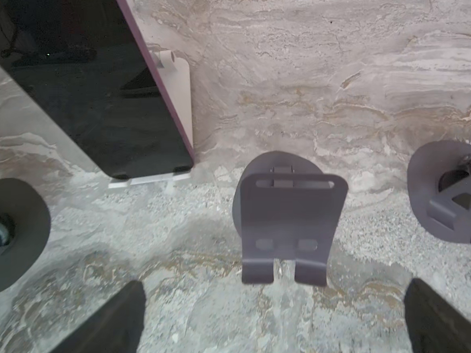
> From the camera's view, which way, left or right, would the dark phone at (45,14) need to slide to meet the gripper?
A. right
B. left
A
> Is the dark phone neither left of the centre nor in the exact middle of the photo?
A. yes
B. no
B
